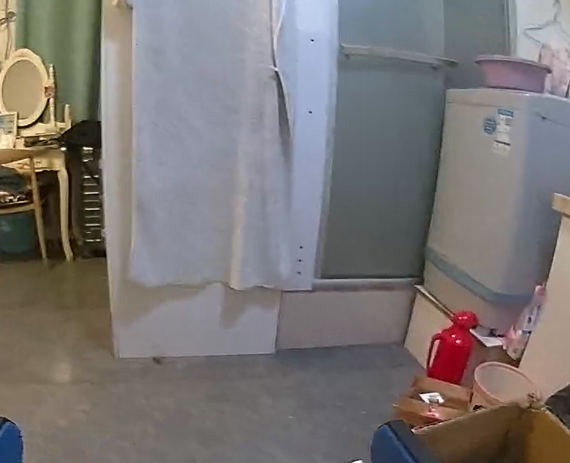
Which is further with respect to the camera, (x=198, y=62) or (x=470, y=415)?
(x=198, y=62)

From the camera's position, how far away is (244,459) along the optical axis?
104.7cm

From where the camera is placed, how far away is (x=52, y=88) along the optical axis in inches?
93.99

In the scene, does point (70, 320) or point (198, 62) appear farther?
point (70, 320)

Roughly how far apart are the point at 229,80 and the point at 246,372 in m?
0.993

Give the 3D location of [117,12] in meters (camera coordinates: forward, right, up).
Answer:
(1.110, -0.462, 0.690)

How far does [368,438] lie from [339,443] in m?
0.101

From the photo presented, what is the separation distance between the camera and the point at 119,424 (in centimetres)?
109.8

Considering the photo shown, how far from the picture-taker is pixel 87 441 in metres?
1.000

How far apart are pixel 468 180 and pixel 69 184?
2119 millimetres

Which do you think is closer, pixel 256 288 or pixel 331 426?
pixel 331 426

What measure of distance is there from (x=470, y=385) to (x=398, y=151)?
33.98 inches

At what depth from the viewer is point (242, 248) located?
4.576 feet

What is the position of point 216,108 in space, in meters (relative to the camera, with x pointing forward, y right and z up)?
(1.275, -0.197, 0.386)

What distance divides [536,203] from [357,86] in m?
0.726

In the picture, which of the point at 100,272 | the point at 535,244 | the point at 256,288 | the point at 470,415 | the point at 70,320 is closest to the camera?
the point at 470,415

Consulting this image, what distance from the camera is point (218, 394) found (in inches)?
51.62

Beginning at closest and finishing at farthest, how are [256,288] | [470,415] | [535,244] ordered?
[470,415] < [535,244] < [256,288]

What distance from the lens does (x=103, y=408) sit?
115.3 centimetres

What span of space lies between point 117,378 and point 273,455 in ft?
2.035

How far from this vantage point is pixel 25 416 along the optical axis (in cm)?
104.5

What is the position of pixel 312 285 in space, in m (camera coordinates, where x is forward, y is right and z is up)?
(1.608, 0.106, -0.200)

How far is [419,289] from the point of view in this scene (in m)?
1.679
